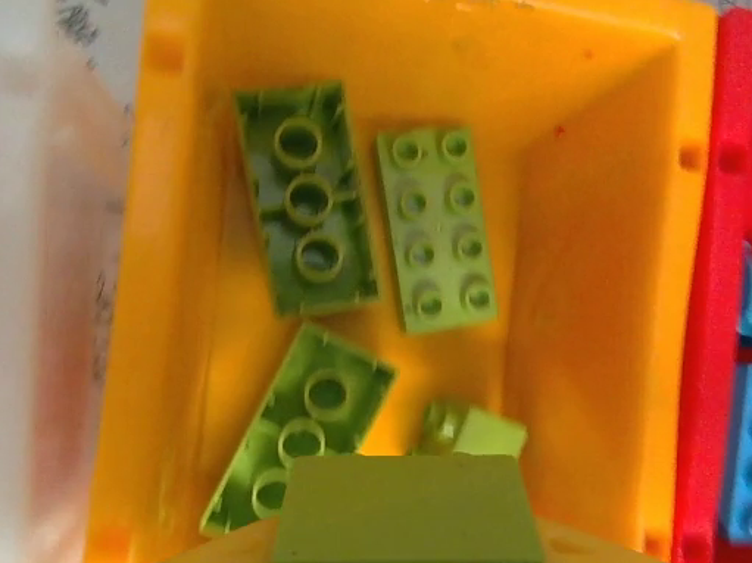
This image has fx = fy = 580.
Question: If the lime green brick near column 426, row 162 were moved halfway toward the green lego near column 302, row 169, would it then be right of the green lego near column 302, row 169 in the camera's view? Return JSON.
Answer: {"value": "yes"}

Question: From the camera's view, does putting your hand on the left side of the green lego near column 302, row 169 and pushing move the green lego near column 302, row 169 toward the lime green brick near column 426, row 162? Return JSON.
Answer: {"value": "yes"}

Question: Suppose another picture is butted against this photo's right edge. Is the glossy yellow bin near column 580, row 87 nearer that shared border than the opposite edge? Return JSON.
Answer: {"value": "yes"}

